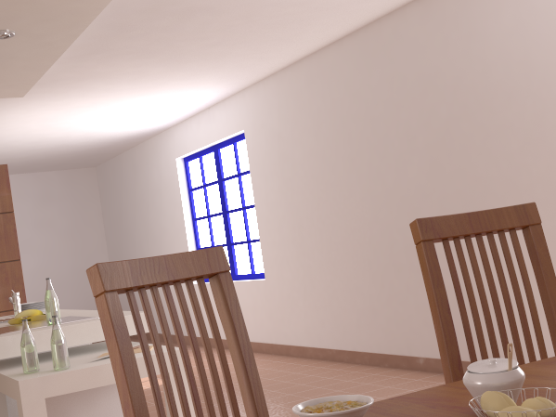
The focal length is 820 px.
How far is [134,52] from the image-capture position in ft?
18.8

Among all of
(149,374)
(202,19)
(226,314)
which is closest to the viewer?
(149,374)

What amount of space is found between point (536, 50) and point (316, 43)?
6.58 ft

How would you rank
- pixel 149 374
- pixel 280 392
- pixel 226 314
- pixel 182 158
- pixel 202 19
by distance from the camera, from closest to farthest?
pixel 149 374
pixel 226 314
pixel 202 19
pixel 280 392
pixel 182 158

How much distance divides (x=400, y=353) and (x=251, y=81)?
280cm

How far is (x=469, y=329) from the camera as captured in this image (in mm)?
1944

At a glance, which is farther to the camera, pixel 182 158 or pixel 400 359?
pixel 182 158

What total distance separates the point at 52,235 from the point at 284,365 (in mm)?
5664

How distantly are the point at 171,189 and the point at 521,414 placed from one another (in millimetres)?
8532

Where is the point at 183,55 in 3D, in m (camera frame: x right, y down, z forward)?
(-0.70, -1.12, 6.05)

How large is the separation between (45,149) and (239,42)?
14.2 ft

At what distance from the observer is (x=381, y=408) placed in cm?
145

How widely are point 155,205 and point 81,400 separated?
6317 mm

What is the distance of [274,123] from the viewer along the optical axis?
7.32 m

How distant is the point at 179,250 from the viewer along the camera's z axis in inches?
374

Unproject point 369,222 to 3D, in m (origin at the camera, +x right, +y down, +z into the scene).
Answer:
(0.69, 0.11, 6.24)

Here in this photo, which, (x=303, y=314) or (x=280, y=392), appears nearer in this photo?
(x=280, y=392)

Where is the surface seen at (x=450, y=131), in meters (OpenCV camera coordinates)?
(1.10, -0.49, 5.39)

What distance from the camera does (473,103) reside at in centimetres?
519

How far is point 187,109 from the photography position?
8.30m

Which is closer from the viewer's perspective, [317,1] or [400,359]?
[317,1]

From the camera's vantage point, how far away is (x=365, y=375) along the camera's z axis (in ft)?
19.6

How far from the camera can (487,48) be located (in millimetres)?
5049
